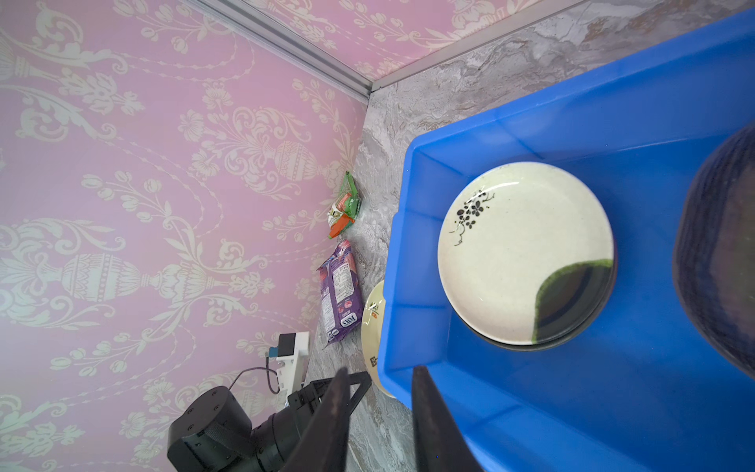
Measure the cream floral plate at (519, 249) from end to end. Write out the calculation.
True size ≈ 15.0 cm
Opposite edges: (438, 264), (614, 248)
Size in pixels = √((614 - 438)² + (264 - 248)²) = 177 px
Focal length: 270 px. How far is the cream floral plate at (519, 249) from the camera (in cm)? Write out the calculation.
Depth = focal length · true size / size in pixels = 270 · 15.0 / 177 = 22.9 cm
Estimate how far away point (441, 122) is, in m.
0.397
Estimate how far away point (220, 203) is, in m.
0.534
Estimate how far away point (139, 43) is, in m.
0.431
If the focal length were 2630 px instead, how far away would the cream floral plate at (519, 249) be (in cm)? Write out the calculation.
Depth = focal length · true size / size in pixels = 2630 · 15.0 / 177 = 222.9 cm
